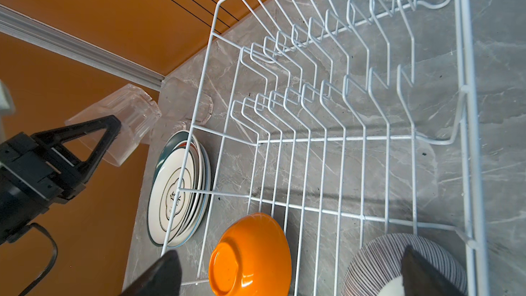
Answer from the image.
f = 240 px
If I'm the end effector, what's the offset to the glossy orange bowl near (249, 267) from my fingertips?
a. left by 1.7 inches / up by 6.5 inches / forward by 4.3 inches
b. left by 1.7 inches / down by 6.5 inches / forward by 4.3 inches
c. right by 1.7 inches / up by 6.5 inches / forward by 4.3 inches
d. right by 1.7 inches / down by 6.5 inches / forward by 4.3 inches
Answer: b
So how far away from us is the rack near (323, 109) in this picture?
a. 13.7 inches
b. 27.0 inches
c. 37.9 inches
d. 19.2 inches
Answer: a
Within 1 inch, is the end effector aimed at the rack?
a. No
b. Yes
Answer: a
